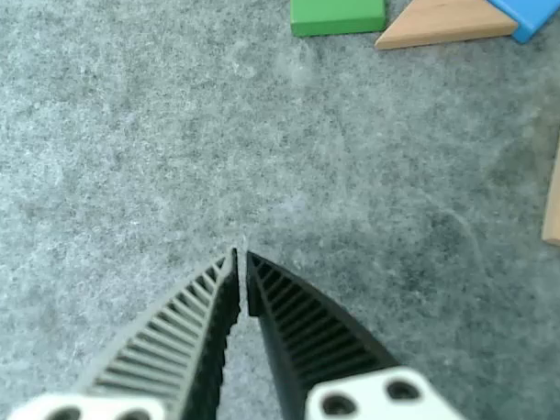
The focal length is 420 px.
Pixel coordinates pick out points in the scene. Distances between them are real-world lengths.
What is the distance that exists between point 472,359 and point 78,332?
0.09 metres

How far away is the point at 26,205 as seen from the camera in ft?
0.33

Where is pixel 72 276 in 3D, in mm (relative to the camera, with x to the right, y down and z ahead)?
(-48, 15, 97)

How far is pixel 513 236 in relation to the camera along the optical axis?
0.09 metres

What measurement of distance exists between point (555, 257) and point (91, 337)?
0.332ft

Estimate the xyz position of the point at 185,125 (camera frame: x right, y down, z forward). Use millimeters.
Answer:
(-23, -20, 100)

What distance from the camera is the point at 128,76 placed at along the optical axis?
0.10 meters

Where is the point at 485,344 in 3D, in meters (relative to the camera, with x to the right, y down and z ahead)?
(0.042, 0.027, 0.086)

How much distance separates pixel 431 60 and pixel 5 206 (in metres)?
0.11

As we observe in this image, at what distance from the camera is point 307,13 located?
0.316ft

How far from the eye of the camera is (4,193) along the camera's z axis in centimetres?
10.2

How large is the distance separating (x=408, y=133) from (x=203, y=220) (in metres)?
0.05

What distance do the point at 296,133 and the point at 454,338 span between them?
0.06m

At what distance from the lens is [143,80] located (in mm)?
102

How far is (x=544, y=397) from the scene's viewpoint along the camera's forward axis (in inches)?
3.28

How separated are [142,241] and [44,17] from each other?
0.210 ft

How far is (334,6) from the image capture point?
0.314 ft

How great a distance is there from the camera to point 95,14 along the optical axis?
10.5 centimetres
